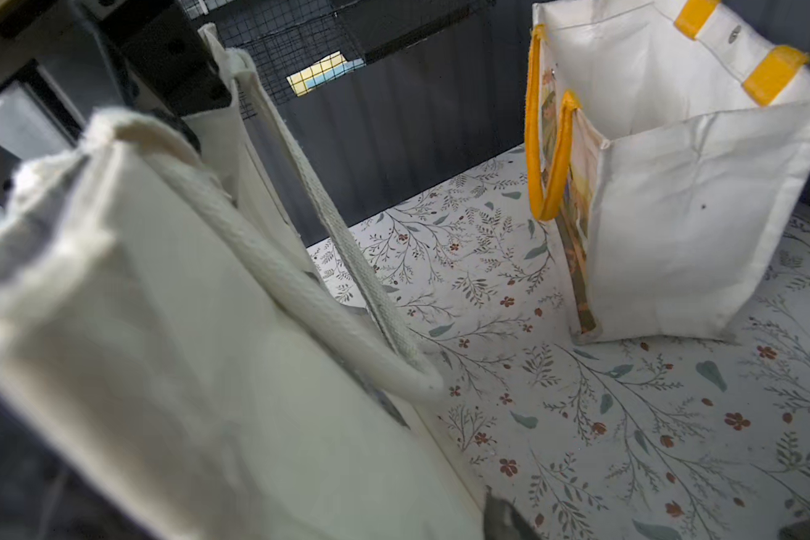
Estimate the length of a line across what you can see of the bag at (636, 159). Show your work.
Physical size ~ 27.2 cm
Endpoints: (526, 105), (781, 230)
Apparent size = sqrt((781 - 526)**2 + (230 - 105)**2) = 284 px
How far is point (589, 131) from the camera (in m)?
0.333
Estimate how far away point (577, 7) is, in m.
0.495
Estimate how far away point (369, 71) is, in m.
0.665
